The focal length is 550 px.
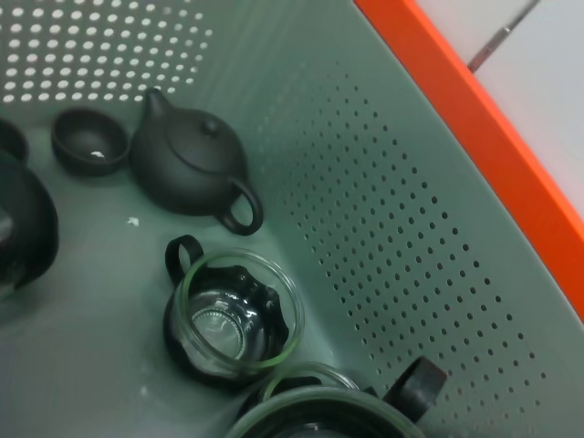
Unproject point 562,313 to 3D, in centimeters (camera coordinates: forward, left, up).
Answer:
(25.2, -12.0, -4.1)

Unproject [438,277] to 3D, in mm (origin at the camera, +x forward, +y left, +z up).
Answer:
(301, -76, -30)

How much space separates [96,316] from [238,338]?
0.276 feet

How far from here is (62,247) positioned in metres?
0.326

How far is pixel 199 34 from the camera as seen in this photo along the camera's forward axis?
347 mm

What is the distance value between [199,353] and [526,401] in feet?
0.549

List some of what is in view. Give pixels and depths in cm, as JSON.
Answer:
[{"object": "resting teacup", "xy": [233, 315], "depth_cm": 34.7}]

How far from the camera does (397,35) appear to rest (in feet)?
0.962

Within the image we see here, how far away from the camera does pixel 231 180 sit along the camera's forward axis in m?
0.363

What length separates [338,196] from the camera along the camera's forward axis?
34.6 centimetres

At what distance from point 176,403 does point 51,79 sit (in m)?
0.201

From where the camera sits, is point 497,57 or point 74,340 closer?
point 497,57

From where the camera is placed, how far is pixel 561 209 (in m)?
0.246

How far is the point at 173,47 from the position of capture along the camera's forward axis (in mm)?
349

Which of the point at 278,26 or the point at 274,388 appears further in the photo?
the point at 278,26

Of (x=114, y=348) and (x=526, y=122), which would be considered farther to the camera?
(x=114, y=348)

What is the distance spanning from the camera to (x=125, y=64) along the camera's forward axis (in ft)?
1.129

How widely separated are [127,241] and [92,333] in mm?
65
